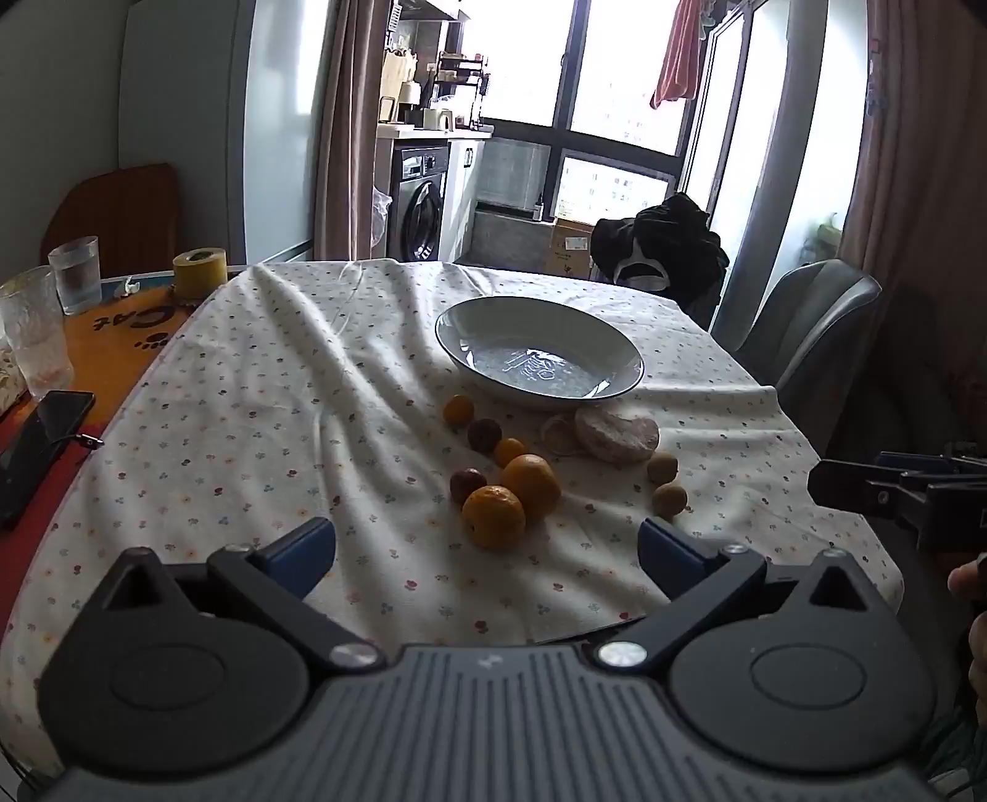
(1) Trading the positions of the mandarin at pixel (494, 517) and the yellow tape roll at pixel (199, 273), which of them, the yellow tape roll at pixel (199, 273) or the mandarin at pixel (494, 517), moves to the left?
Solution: the mandarin
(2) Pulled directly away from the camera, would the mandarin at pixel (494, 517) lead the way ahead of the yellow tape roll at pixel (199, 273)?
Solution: no
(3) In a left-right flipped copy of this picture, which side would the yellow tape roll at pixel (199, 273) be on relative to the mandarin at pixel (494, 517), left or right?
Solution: right
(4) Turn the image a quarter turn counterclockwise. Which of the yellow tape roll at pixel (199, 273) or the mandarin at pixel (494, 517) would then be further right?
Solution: the mandarin
